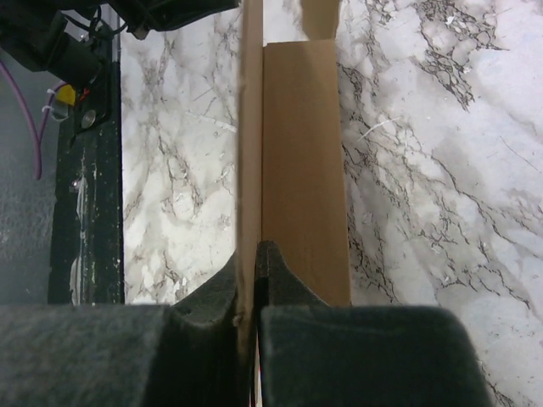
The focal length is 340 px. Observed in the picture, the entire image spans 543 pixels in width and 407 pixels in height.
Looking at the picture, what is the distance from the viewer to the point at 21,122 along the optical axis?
0.597 m

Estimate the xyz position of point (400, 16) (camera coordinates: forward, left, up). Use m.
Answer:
(0.315, -0.121, 0.180)

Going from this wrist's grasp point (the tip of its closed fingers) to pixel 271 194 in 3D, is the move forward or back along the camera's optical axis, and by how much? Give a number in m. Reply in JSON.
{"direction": "forward", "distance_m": 0.051}

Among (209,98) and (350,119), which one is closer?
(350,119)

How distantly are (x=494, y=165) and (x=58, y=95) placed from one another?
629mm

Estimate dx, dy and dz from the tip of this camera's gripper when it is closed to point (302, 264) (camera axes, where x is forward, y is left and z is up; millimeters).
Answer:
(40, -23, -15)

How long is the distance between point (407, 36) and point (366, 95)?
67 mm

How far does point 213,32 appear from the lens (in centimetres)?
43.2

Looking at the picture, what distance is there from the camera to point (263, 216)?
0.642ft

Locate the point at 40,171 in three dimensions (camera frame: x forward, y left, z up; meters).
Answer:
(0.518, 0.365, 0.052)

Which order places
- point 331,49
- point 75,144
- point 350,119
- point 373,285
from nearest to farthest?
point 331,49 → point 373,285 → point 350,119 → point 75,144

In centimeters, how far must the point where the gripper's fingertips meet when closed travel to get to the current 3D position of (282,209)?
5.3

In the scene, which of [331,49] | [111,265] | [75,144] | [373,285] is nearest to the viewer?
[331,49]

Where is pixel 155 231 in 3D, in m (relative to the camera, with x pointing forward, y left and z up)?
(0.375, 0.132, -0.030)

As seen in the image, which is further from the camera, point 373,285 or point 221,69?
point 221,69

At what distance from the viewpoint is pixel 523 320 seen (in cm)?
21.1

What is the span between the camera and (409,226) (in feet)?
0.847

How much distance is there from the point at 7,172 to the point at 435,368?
28.30 inches

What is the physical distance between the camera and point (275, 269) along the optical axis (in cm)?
10.6

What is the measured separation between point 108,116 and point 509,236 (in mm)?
497

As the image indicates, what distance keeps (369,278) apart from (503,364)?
0.321 feet

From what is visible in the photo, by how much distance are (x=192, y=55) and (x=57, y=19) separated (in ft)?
0.609

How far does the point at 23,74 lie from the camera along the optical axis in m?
0.648

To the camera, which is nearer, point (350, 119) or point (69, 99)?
point (350, 119)

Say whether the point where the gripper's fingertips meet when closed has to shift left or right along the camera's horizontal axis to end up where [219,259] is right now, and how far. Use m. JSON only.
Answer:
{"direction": "left", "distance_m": 0.046}

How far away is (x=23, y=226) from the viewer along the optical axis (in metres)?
0.495

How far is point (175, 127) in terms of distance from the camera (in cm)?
41.1
